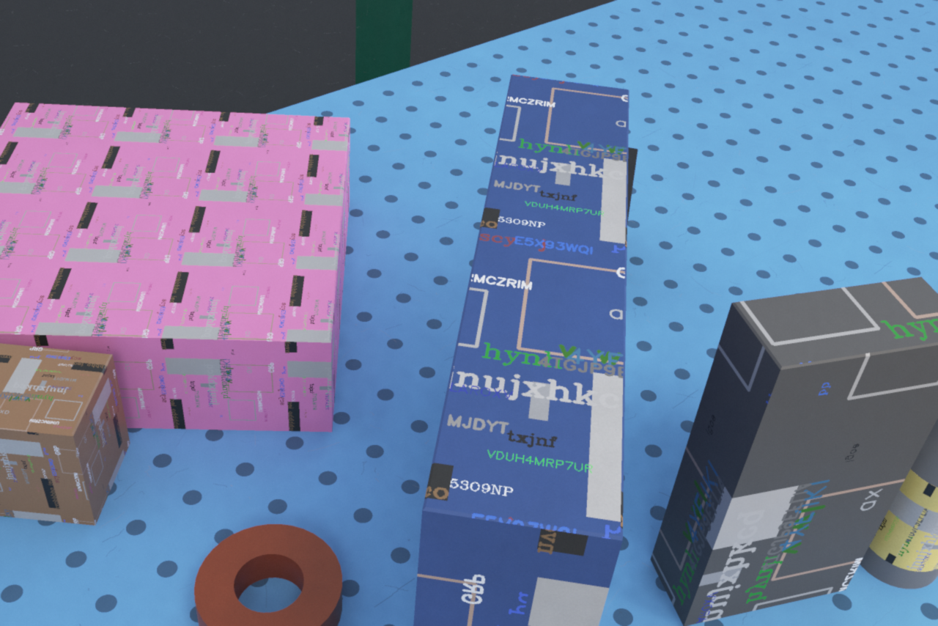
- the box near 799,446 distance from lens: 42.5 cm
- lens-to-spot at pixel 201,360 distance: 53.7 cm
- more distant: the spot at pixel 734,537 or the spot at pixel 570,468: The spot at pixel 734,537
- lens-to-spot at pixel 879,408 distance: 42.4 cm
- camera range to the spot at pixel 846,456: 44.0 cm
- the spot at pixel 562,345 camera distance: 34.6 cm
